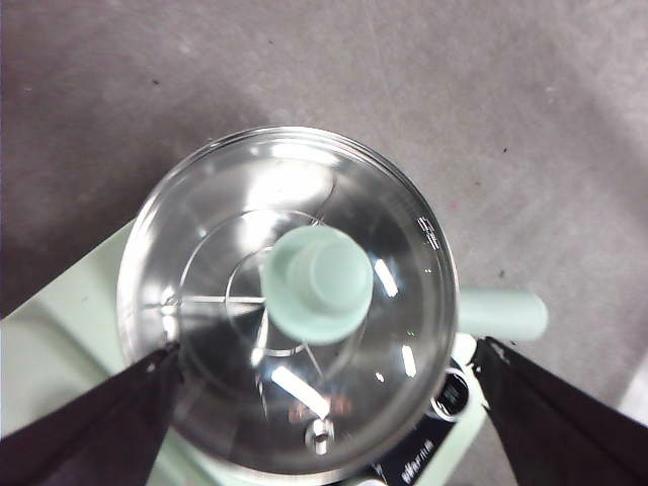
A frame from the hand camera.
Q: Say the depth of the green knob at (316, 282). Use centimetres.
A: 16.8 cm
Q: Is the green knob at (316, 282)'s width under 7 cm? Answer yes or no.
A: yes
